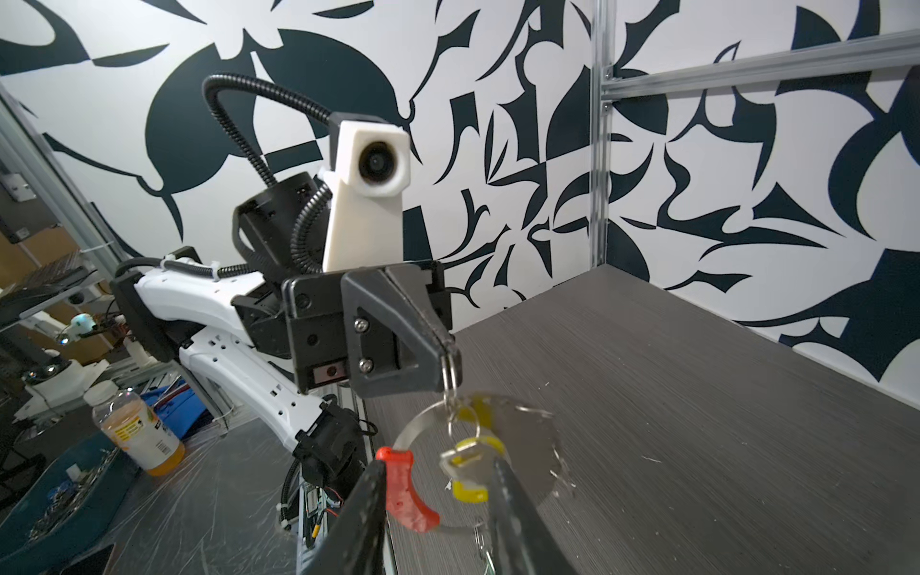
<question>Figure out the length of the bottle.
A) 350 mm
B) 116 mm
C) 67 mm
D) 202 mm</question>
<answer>D</answer>
